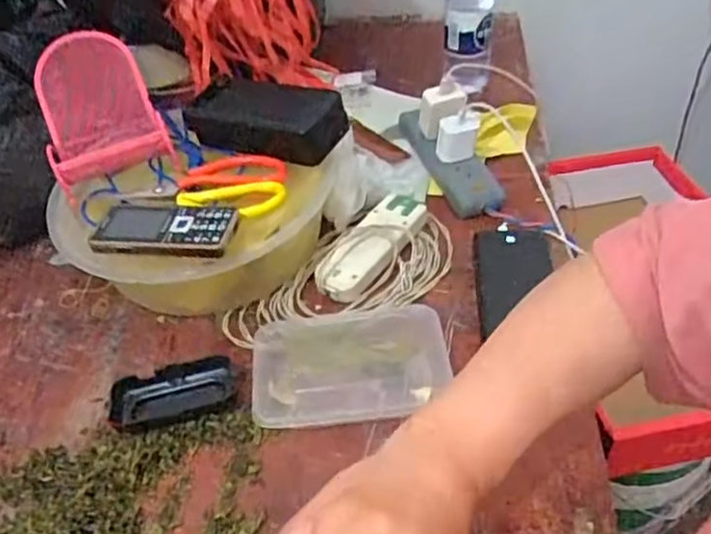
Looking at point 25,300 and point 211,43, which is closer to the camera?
point 25,300

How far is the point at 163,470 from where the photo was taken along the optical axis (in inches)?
20.55

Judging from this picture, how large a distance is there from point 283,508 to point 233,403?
0.363 feet

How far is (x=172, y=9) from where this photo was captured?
769 mm

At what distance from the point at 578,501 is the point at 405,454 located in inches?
8.71

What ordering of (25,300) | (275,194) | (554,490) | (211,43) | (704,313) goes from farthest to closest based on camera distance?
(211,43) > (25,300) > (275,194) > (554,490) > (704,313)

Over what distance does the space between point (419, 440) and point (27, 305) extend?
51.1cm

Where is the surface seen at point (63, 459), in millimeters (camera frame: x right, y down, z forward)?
(-244, 162, 535)

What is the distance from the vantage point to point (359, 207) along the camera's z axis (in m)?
0.68

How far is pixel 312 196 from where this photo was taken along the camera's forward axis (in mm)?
624

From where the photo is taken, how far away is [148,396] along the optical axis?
0.57m

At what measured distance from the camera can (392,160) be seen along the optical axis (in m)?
0.76

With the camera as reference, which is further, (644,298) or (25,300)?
(25,300)

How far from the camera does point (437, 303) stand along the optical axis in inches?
24.91

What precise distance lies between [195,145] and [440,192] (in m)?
0.27

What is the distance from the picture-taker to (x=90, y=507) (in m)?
0.49

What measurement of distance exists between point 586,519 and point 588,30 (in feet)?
2.68

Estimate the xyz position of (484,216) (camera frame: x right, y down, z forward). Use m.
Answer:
(0.137, -0.051, 0.700)

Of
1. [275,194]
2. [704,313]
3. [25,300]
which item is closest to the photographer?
[704,313]

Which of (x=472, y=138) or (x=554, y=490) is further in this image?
(x=472, y=138)

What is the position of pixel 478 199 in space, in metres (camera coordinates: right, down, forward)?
(0.133, -0.070, 0.714)

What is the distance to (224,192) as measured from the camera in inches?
24.40

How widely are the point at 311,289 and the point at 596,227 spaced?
62.4 cm
